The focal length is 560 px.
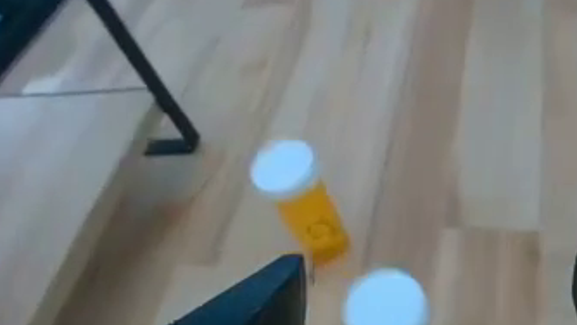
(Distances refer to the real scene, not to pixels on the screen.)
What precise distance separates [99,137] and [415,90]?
6.79 inches

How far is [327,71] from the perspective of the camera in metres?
0.357

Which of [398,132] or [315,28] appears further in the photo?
[315,28]

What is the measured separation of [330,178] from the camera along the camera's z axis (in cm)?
30.0

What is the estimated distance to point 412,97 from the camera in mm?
319

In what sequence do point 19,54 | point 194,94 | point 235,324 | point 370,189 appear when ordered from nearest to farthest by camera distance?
1. point 235,324
2. point 370,189
3. point 194,94
4. point 19,54

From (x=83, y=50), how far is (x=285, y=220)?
0.291 meters

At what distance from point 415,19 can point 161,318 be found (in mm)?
236

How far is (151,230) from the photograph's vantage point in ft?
1.049

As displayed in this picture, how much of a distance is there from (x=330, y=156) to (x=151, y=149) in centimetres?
11.6

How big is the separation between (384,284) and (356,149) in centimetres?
13.7

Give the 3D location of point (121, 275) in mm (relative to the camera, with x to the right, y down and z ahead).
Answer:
(-84, 59, 306)

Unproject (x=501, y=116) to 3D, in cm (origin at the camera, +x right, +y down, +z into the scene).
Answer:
(11.4, -2.5, 28.7)

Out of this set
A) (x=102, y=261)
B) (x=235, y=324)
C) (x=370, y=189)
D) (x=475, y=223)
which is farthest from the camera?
(x=102, y=261)

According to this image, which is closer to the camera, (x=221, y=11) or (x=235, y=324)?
(x=235, y=324)

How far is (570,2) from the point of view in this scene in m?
0.325

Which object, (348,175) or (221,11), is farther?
(221,11)

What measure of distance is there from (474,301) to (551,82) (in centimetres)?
13.8

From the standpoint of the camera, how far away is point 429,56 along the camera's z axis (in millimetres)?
336

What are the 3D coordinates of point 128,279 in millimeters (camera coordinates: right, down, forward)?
(-80, 60, 303)

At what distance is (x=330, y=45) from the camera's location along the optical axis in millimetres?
373

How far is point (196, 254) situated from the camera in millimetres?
298

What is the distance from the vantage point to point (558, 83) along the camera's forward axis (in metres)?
0.288
